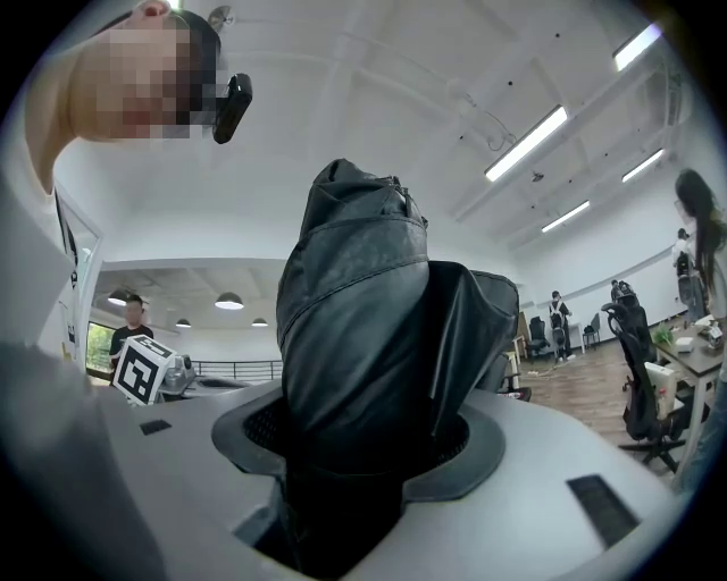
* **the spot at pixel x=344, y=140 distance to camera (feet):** 5.7
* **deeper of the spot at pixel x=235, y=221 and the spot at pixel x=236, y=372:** spot at pixel x=236, y=372
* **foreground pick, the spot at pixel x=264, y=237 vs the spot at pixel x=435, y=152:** spot at pixel x=264, y=237
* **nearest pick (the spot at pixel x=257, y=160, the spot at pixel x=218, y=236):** spot at pixel x=218, y=236
